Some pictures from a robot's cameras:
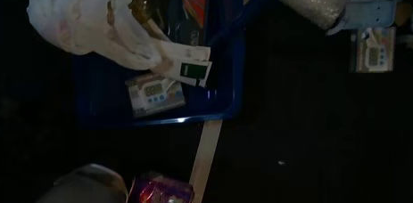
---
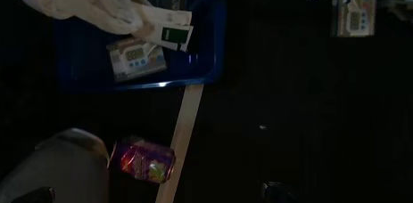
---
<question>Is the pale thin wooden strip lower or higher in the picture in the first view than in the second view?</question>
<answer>lower</answer>
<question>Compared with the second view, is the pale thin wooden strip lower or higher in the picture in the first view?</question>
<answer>lower</answer>
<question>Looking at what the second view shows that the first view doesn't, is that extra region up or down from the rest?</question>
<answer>down</answer>
